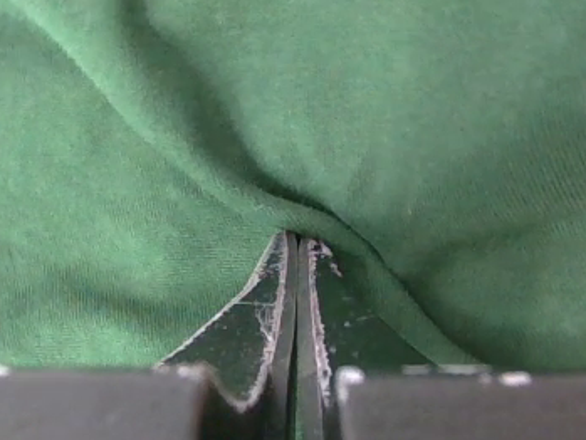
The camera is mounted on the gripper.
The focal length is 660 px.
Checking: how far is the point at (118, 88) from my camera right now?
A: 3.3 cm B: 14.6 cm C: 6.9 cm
B
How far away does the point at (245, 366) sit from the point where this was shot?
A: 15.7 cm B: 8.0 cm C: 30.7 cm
B
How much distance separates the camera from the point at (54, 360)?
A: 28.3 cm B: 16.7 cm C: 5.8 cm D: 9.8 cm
B
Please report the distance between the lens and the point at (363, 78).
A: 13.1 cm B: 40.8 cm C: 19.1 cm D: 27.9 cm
A
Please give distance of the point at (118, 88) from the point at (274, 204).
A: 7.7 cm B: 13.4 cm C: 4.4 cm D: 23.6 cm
C
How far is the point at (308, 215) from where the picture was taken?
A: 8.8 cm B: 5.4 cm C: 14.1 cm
C
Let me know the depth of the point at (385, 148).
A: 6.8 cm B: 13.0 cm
B
